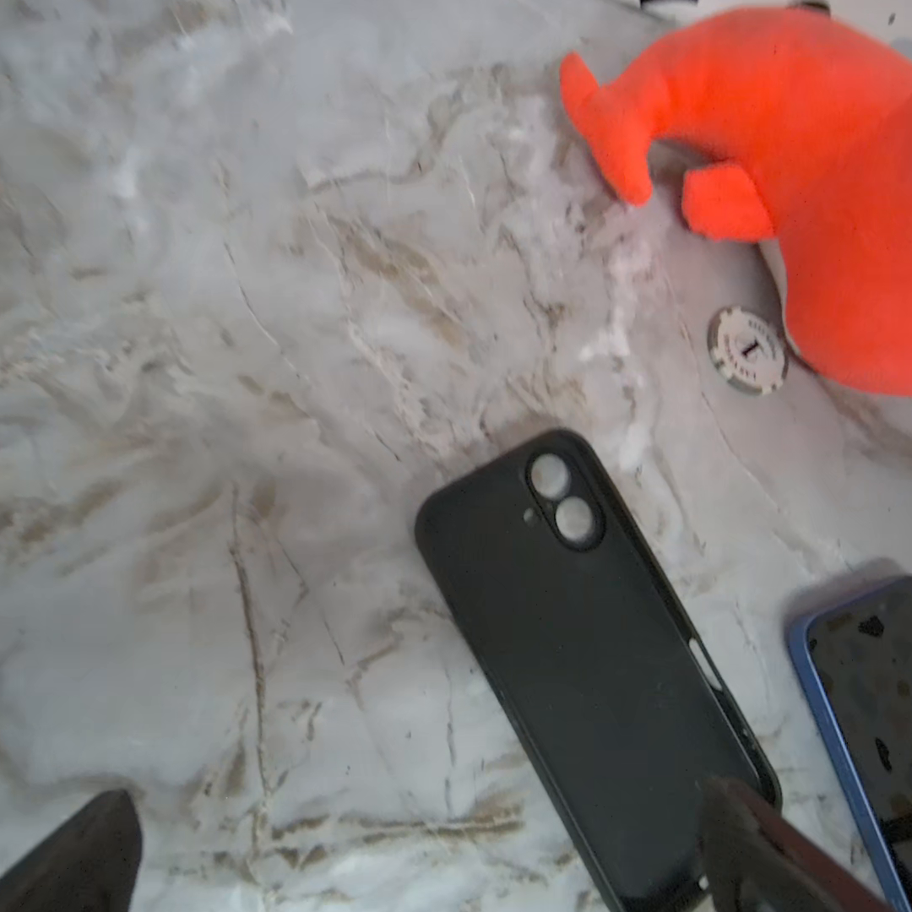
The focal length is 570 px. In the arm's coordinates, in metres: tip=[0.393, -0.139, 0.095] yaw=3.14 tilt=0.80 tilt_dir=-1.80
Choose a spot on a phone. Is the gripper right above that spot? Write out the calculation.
Phone: pixel (563, 605)
Where the gripper would land: (349, 765)
Offset right in the picture ≈ 0.075 m
Offset up in the picture ≈ 0.047 m
Picture right, in the arm's axes = (cos(yaw), sin(yaw)) = (cos(3.14), sin(3.14)) = (-1.000, 0.002)
Picture up, in the arm's axes = (-sin(yaw), cos(yaw)) = (-0.002, -1.000)
Move = offset right × picture right + offset up × picture up = 0.075 × (-1.000, 0.002) + 0.047 × (-0.002, -1.000) = (-0.075, -0.047) m
New position = tip + move = (0.393, -0.139) + (-0.075, -0.047) = (0.318, -0.186) m
Distance to move = √((-0.075)² + (-0.047)²) = 0.089 m
Lined up (within 0.02 m)? 0.089 ≥ 0.02, so no
